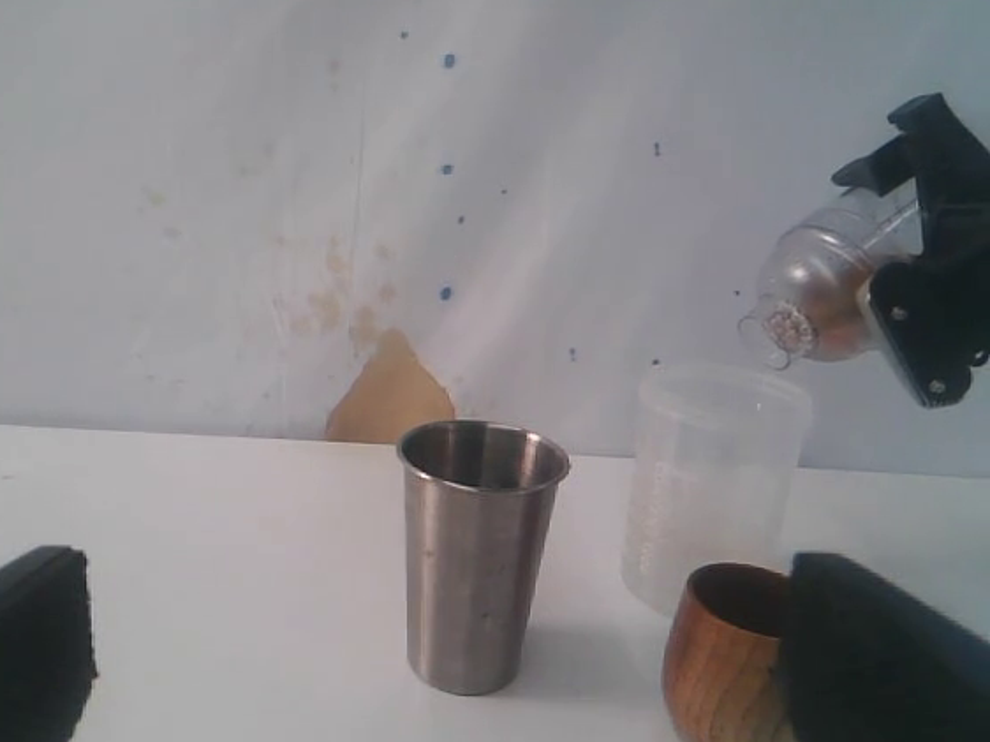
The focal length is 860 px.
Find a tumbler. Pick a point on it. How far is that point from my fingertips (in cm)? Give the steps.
Where the fingertips would meet: at (435, 597), depth: about 12.0 cm
Tumbler: at (480, 564), depth: about 41.4 cm
Ahead = object depth - fingertip depth = 41.4 - 12.0 = 29.4 cm
Right of the fingertips: about 2.5 cm
Down from the fingertips: about 6.3 cm
Total distance = sqrt(ahead^2 + right^2 + down^2) = sqrt(29.4^2 + 2.5^2 + 6.3^2) = 30.2 cm
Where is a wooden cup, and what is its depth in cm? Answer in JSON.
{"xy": [726, 670], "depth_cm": 38.9}
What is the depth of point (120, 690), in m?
0.435
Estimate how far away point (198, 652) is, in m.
0.467
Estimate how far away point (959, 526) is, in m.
0.682
